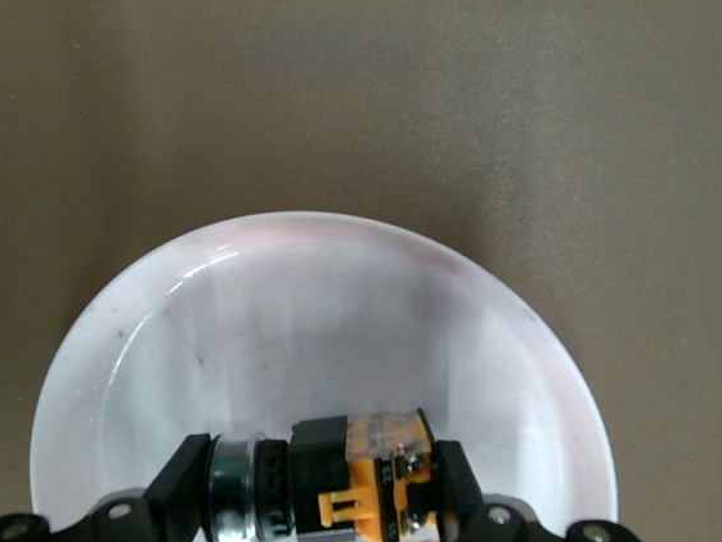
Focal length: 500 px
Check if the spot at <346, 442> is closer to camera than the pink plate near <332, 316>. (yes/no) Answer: yes
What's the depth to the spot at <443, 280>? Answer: 14.9 cm.
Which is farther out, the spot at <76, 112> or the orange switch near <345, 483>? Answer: The spot at <76, 112> is further away.
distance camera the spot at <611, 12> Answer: It's 14.4 cm away.
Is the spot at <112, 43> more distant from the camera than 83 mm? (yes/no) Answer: yes
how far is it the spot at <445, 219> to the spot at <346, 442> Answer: Best guess: 7.3 cm.
